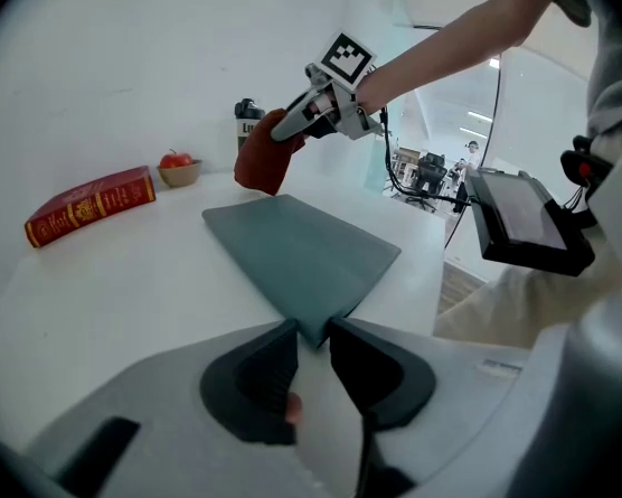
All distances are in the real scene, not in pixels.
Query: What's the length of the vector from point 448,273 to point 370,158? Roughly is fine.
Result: 63 in
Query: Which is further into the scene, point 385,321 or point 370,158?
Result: point 370,158
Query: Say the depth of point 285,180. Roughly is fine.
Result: 17 in
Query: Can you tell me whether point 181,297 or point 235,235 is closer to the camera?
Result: point 181,297
